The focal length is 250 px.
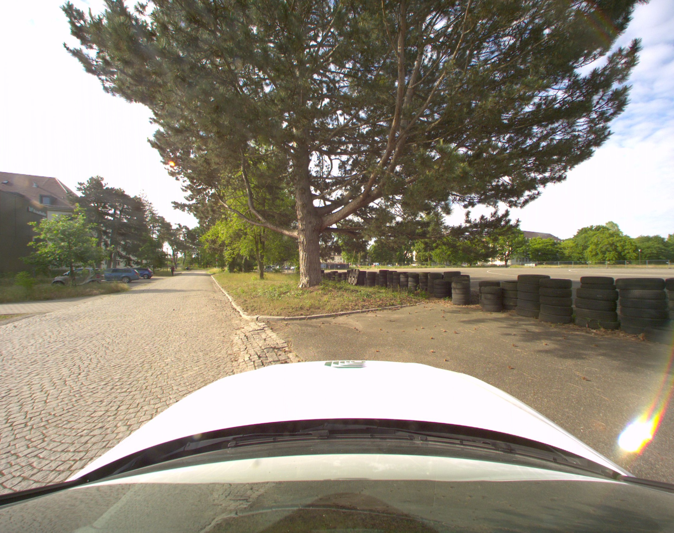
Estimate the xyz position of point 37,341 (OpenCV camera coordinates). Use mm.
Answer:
(-6398, 1577, 5299)

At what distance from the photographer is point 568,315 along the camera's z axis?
627 centimetres

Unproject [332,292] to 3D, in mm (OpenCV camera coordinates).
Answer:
(-365, 1097, 10082)

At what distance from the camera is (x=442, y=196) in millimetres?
5658

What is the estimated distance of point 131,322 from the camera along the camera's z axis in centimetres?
704

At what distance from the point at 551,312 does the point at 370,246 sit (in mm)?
11092

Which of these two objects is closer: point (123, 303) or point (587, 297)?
point (587, 297)

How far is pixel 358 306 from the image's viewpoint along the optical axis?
8.28 m

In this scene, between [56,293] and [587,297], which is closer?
[587,297]

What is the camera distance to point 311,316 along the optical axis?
721cm

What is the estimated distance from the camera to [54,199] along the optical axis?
4682cm

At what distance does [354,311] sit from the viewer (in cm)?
785

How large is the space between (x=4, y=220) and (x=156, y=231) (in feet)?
176

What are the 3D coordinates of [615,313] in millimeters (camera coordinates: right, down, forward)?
(6254, 1089, 5762)

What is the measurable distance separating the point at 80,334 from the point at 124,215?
54.1m

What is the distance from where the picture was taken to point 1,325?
6744 mm

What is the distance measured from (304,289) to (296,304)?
8.08 ft

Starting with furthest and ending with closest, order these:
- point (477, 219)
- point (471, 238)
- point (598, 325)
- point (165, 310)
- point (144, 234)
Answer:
point (144, 234), point (477, 219), point (471, 238), point (165, 310), point (598, 325)

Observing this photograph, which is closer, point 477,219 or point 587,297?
point 587,297

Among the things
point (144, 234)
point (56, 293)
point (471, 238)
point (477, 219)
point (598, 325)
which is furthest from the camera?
point (144, 234)

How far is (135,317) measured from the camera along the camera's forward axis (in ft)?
25.8

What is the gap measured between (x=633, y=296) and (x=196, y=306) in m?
12.8

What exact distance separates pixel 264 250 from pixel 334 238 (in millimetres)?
7322
